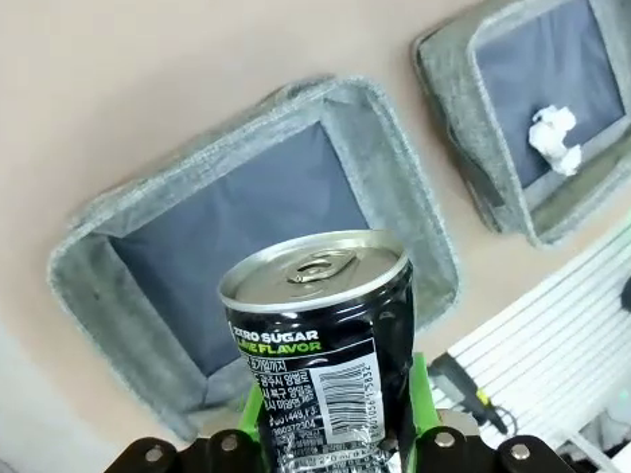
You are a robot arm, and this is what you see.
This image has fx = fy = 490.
the point at (584, 234) distance from lens: 21.1 in
real distance the point at (610, 59) to the dark can at (319, 332): 21.9 in
the point at (28, 434) or the dark can at (319, 332) nearer camera: the dark can at (319, 332)
the point at (610, 59) distance to camera: 18.8 in
direct distance the point at (71, 62)–the point at (404, 179): 11.6 in
the point at (409, 436) range from camera: 4.6 in
